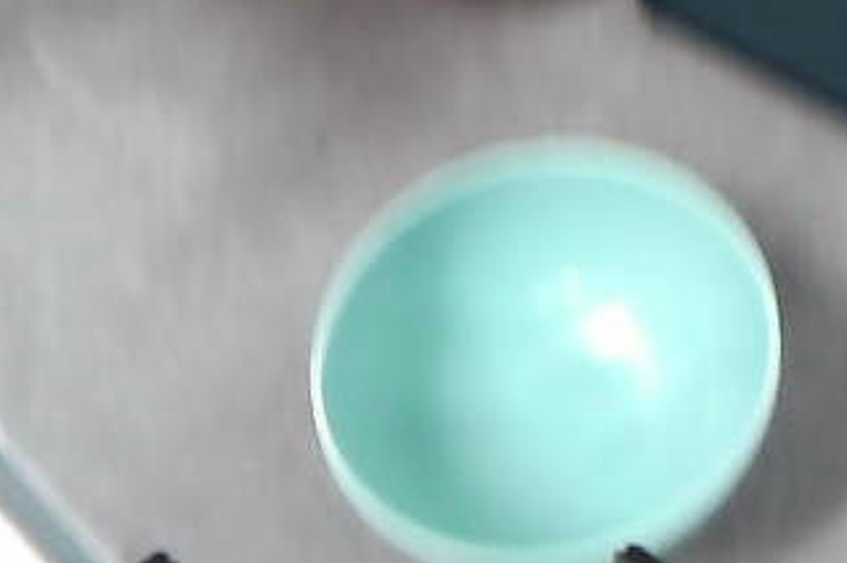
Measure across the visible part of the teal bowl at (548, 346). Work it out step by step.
Physical size ≈ 11.7 cm
Edges: (311, 362), (779, 362)
Size in pixels = 779 - 311 = 468 px
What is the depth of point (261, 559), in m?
0.358
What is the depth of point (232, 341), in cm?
39.8
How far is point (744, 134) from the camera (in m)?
0.376
